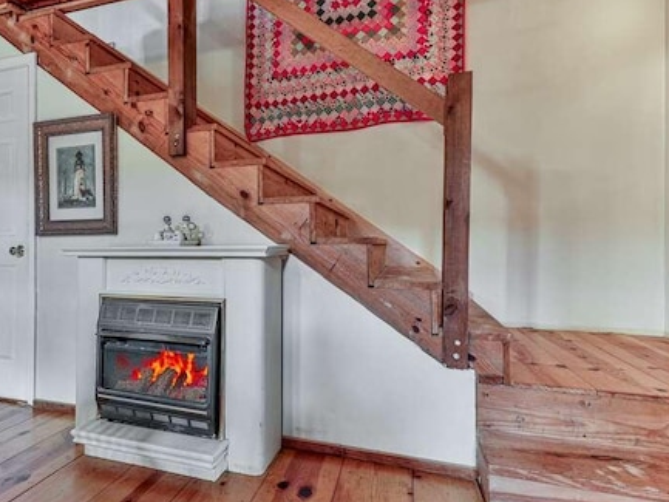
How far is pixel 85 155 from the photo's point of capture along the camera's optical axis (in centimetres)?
228

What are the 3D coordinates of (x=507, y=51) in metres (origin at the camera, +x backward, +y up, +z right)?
(-2.25, 1.24, 1.06)

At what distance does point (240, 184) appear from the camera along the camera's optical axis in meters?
1.95

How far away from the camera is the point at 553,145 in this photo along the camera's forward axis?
225cm

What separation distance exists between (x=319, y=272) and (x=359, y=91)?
4.38 feet

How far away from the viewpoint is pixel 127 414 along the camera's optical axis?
6.70ft

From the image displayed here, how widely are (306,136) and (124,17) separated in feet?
5.80

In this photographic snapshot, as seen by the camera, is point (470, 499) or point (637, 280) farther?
point (637, 280)

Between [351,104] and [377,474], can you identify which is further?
[351,104]

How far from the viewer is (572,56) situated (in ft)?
7.09

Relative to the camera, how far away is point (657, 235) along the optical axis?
2181 millimetres

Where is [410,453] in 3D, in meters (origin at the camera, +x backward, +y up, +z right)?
(-1.86, -0.89, 0.34)

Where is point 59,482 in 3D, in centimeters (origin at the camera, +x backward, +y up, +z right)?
(-181, -99, -119)

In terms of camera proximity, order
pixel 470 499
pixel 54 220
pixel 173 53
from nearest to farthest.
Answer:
pixel 470 499
pixel 173 53
pixel 54 220

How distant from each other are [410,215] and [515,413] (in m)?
1.30

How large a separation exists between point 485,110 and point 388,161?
676 millimetres

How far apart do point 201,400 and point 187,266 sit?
24.8 inches

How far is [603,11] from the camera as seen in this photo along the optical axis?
210 cm

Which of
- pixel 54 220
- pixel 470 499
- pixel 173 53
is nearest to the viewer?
pixel 470 499

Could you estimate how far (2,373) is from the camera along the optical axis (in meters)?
2.62

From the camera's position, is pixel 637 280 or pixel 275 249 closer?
pixel 275 249

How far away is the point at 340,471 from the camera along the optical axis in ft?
6.10

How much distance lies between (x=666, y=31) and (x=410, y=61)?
1.41 meters
